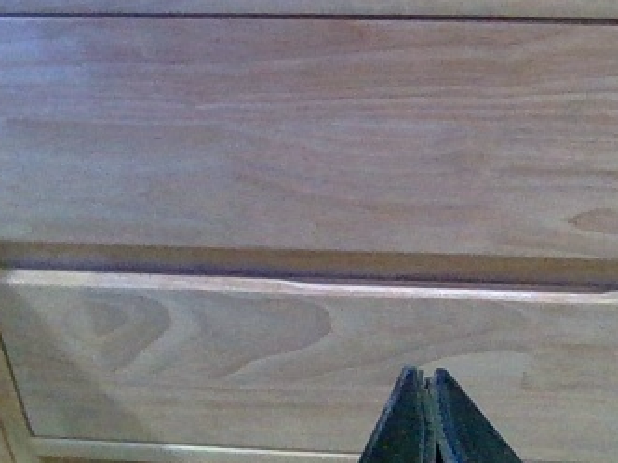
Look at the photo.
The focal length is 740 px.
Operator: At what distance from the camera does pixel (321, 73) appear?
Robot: 13.9 inches
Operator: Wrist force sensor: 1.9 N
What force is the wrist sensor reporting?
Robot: 1.9 N
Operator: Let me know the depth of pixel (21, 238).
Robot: 17.1 inches
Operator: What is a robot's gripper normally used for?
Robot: It is used for grasping and holding objects.
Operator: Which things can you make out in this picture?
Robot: Pale wooden panels that look like drawer fronts, and the dark tips of a gripper.
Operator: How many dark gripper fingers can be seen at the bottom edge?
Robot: Two
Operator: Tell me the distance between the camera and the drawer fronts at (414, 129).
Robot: 14.3 inches
